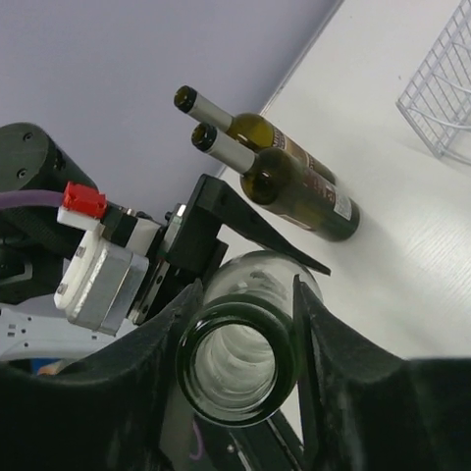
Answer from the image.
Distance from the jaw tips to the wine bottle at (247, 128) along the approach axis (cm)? 33.1
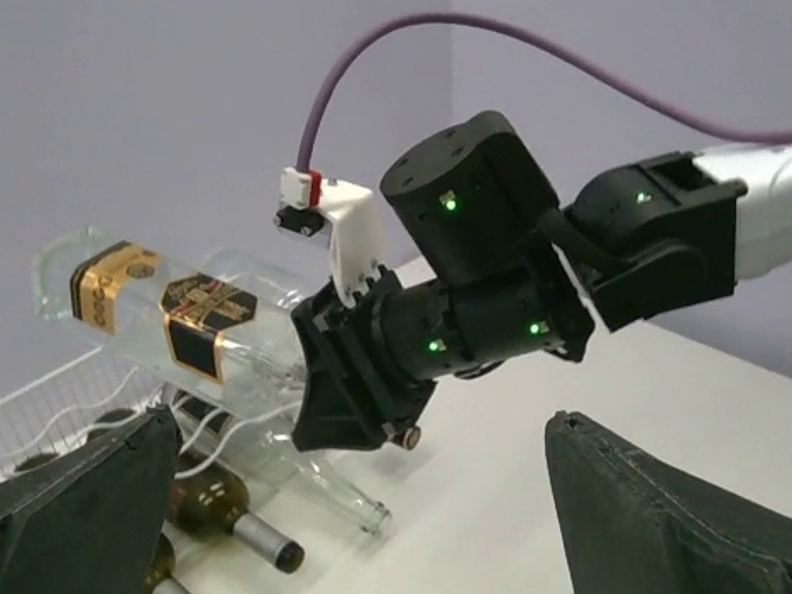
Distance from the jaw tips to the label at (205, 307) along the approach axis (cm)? 22.3
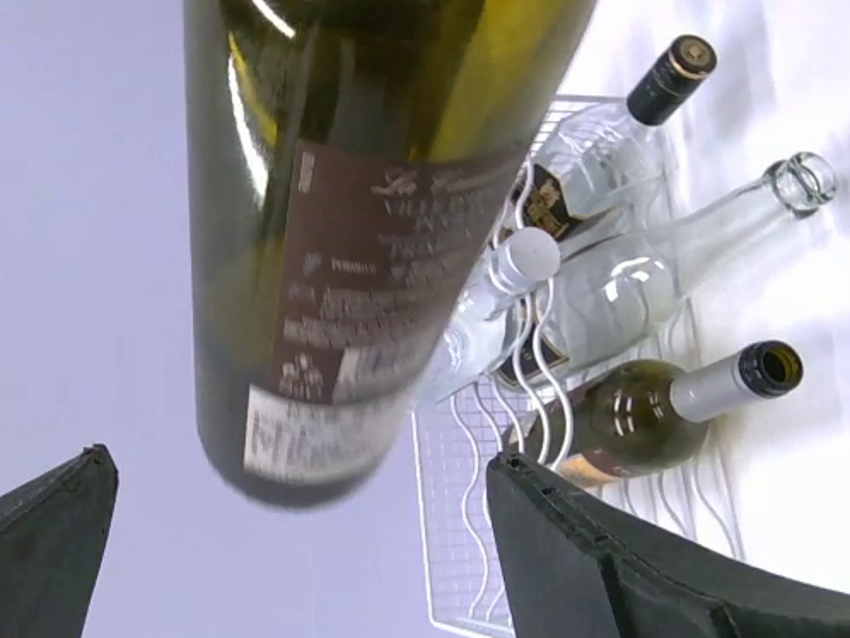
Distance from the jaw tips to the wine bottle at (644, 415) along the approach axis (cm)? 17.1
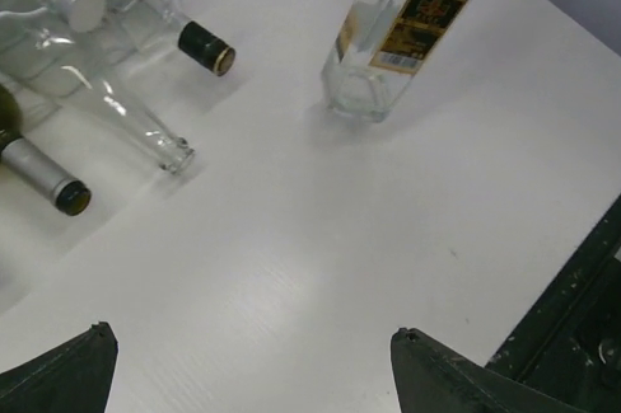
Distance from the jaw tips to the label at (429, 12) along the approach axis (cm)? 30.3
